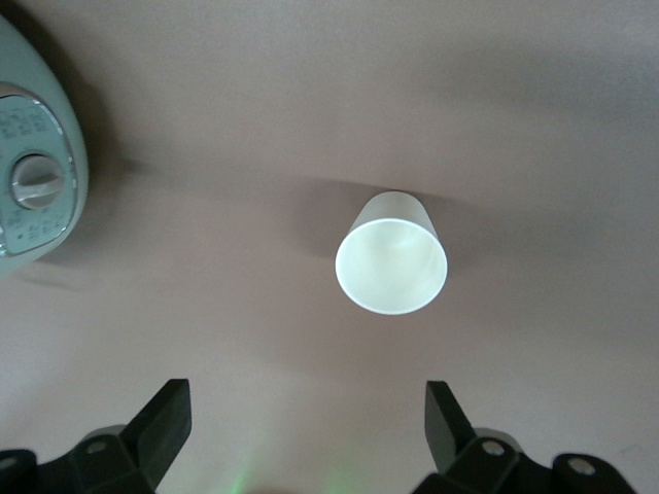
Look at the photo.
Question: So is pixel (562, 412) further from the camera than 70 cm, would you say?
Options: No | Yes
Answer: No

Question: farther from camera: pixel (474, 30) or pixel (29, 291)?
Options: pixel (29, 291) | pixel (474, 30)
Answer: pixel (29, 291)

Question: what is the distance from camera to pixel (13, 353) minus the distance to pixel (525, 131)
Options: 22.6 cm | 11.6 cm | 44.0 cm | 85.5 cm
Answer: 22.6 cm

Question: Compare the depth of pixel (423, 385) and pixel (510, 119); which is closer to the camera?
Options: pixel (510, 119) | pixel (423, 385)
Answer: pixel (510, 119)

